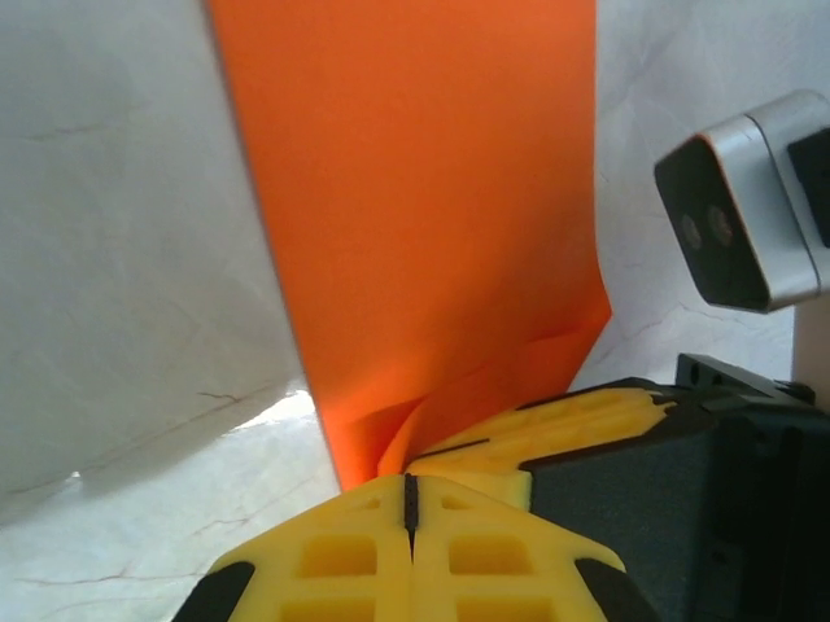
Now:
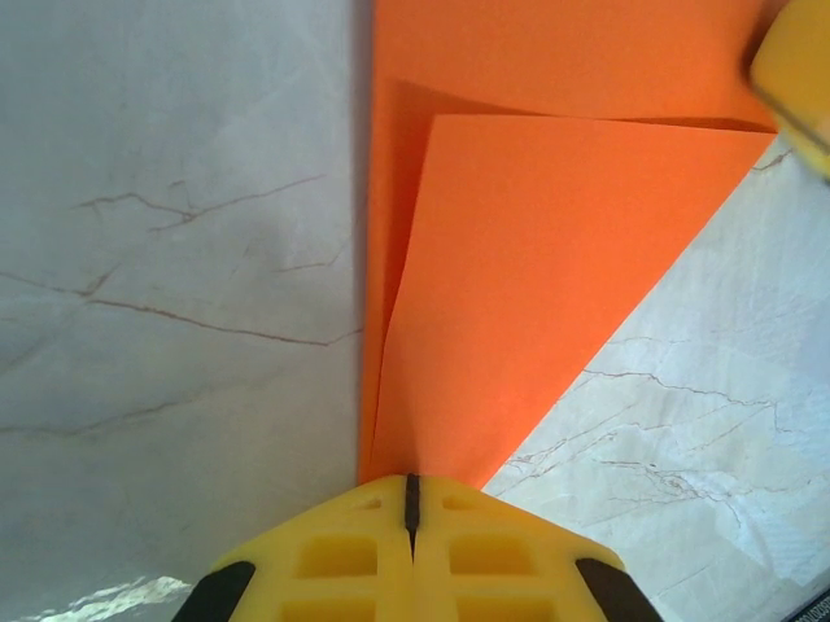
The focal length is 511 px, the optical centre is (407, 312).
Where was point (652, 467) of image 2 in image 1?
hidden
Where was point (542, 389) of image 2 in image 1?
hidden
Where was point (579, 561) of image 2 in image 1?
on the gripper
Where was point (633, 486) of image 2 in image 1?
hidden
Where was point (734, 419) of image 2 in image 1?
hidden
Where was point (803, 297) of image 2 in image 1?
hidden
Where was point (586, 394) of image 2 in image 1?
hidden
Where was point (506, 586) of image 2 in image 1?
on the gripper
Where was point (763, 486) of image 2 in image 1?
hidden
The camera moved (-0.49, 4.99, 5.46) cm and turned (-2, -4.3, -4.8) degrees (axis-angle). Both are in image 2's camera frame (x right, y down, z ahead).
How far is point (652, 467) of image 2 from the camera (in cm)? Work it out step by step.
In image 1: hidden, so can't triangulate
Depth by eye ~ 13.9 cm
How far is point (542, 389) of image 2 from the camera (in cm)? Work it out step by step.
In image 1: hidden, so can't triangulate
Depth by eye ~ 10.1 cm
